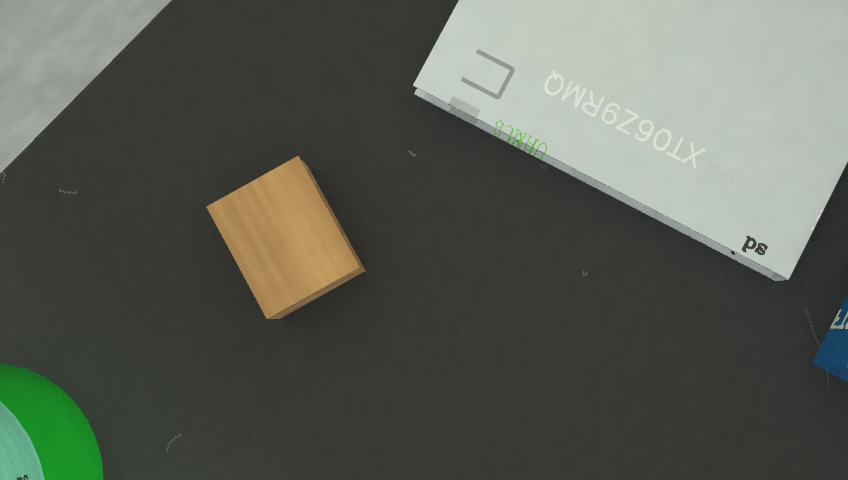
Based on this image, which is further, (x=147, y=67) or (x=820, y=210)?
(x=147, y=67)

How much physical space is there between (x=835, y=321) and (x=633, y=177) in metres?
0.08

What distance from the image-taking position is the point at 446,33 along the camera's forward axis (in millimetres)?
280

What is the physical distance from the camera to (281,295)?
0.872 ft

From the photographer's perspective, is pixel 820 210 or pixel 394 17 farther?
pixel 394 17

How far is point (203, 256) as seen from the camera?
0.943ft

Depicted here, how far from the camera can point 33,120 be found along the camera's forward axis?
81.7 centimetres

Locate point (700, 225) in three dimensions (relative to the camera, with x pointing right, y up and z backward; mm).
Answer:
(83, 4, -273)

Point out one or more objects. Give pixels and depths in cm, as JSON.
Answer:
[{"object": "block", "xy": [285, 239], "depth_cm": 26.7}]

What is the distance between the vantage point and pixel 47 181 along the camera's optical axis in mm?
291

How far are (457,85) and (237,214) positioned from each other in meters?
0.08

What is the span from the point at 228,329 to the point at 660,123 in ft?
0.49

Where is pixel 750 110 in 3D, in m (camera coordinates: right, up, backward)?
(0.100, 0.039, -0.275)

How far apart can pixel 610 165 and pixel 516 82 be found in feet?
0.13

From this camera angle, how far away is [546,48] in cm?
27.9

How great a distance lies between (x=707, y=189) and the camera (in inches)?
10.77

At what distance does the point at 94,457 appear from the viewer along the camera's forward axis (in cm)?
27.8
